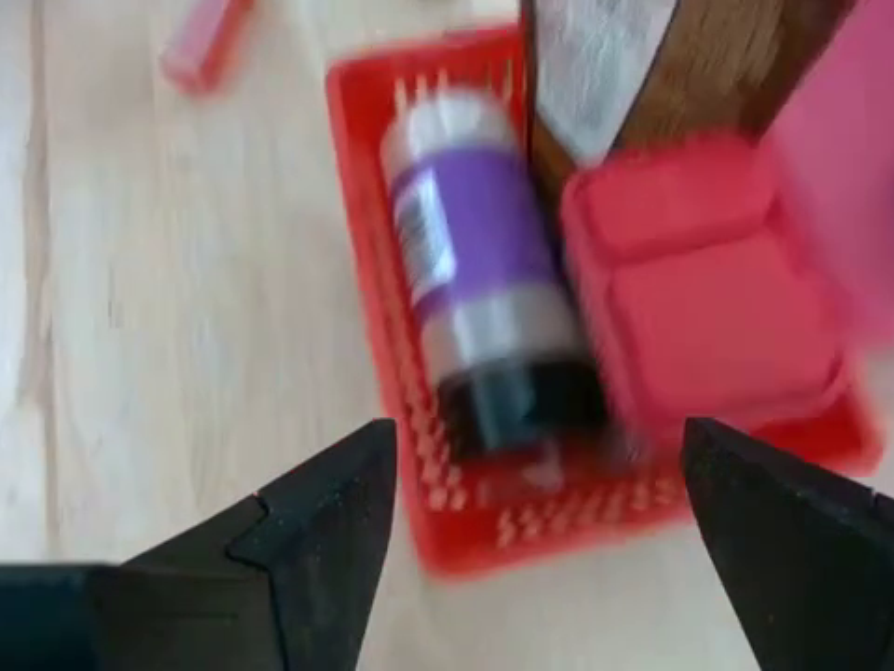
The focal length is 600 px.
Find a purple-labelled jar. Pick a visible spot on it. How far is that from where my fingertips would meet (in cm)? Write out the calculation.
Where the fingertips would meet: pixel (537, 442), depth ≈ 10.9 cm
Purple-labelled jar: pixel (511, 373), depth ≈ 16.0 cm
Ahead = object depth - fingertip depth = 16.0 - 10.9 = 5.1 cm
Right of the fingertips ≈ -0.2 cm
Down from the fingertips ≈ -1.0 cm
Distance = √(ahead² + right² + down²) = √(5.1² + (-0.2)² + (-1.0)²) = 5.2 cm
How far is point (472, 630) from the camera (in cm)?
18.5
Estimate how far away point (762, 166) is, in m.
0.132
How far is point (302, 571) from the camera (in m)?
0.065
